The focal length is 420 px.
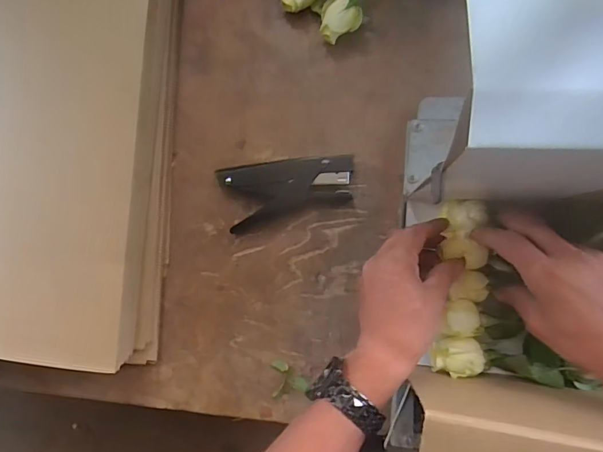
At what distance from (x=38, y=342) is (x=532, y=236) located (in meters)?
0.499

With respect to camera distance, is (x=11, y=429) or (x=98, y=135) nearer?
(x=98, y=135)

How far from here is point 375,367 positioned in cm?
33.3

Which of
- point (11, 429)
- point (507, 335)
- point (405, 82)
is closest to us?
point (507, 335)

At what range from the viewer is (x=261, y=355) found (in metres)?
0.487

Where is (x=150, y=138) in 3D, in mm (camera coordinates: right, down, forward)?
(-170, -99, 467)

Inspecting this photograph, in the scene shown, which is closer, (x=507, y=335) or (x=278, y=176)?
(x=507, y=335)

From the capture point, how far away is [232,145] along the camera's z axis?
0.499 m

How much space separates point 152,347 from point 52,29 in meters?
0.370

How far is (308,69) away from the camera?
486 mm

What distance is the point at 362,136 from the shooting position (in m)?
0.476

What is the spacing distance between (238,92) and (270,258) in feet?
0.657

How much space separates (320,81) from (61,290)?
14.50 inches

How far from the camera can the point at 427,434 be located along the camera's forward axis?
0.965ft

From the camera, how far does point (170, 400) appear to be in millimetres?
499

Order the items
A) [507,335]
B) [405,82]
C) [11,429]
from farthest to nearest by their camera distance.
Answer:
[11,429] → [405,82] → [507,335]

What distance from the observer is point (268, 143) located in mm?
498

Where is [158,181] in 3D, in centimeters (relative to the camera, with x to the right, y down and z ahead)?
(-16.7, -5.2, 48.5)

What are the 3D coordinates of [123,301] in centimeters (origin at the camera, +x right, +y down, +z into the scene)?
(-18.7, 7.9, 43.2)

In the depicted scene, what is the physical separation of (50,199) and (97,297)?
120 millimetres

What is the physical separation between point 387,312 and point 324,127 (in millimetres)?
231

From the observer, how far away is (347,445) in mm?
315

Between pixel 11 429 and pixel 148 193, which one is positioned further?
pixel 11 429
